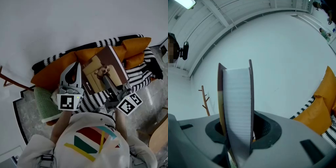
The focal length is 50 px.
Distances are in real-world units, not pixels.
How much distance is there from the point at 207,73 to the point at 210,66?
169 millimetres

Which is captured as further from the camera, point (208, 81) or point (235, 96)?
point (208, 81)

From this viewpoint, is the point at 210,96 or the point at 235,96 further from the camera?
the point at 210,96

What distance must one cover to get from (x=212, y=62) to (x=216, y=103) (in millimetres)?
889

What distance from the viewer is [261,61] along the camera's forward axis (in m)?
0.631

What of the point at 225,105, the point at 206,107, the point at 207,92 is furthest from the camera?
the point at 207,92

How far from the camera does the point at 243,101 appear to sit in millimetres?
73

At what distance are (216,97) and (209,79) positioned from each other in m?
0.436

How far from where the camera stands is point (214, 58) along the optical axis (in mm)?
878

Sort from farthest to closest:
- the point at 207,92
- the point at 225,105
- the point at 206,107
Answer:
the point at 207,92 > the point at 206,107 > the point at 225,105

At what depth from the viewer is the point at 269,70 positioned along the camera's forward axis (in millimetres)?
592

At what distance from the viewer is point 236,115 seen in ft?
0.234

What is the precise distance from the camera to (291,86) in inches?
20.19

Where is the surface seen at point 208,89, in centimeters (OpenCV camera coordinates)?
(-81.0, 10.4, 76.2)

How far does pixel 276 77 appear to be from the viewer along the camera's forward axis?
564mm

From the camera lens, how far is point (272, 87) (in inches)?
21.80

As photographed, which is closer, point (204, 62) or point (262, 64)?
point (262, 64)

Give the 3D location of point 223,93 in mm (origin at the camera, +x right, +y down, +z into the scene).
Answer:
(-43, 16, 72)

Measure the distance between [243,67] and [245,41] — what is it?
0.537m

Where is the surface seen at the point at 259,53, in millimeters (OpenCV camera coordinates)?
(112, -418, 656)

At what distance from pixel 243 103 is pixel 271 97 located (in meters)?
0.526

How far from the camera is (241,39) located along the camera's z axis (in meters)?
0.788

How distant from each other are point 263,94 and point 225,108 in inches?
20.53
